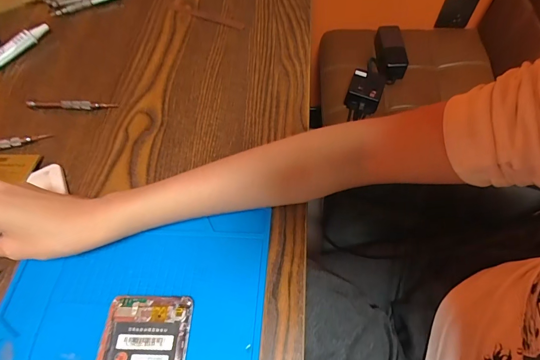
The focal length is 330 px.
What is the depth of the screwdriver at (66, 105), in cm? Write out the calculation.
Edge pixels: (26, 105), (117, 105)
Physical size parallel to the image plane: about 10.7 cm
Size in the image = 117 - 26 = 91 px
Distance from the camera = focal length * physical size / size in the image = 330 * 10.7 / 91 = 38.8 cm
